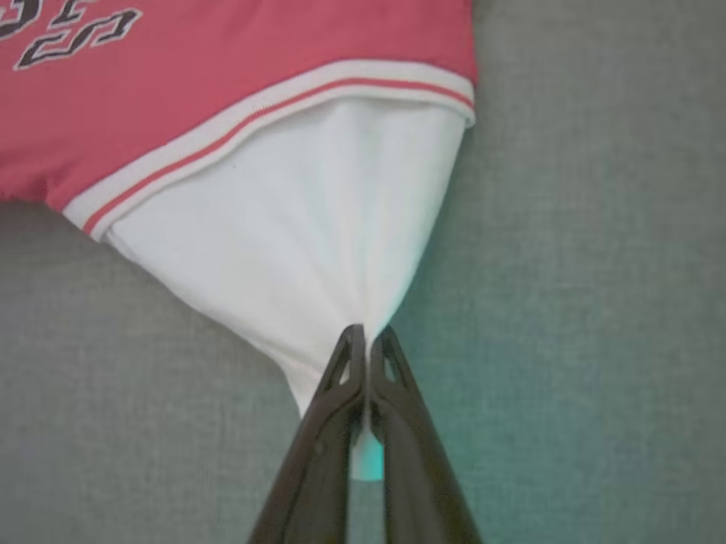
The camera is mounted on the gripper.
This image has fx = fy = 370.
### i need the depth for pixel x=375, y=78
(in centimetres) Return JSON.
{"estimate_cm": 14.0}

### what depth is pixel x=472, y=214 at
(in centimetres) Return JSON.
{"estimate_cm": 15.6}

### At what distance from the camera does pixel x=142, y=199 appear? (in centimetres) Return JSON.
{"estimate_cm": 14.4}

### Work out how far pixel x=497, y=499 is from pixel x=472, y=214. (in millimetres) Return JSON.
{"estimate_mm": 108}

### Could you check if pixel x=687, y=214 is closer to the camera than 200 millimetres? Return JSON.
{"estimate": true}

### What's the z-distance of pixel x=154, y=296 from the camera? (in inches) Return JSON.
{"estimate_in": 6.4}

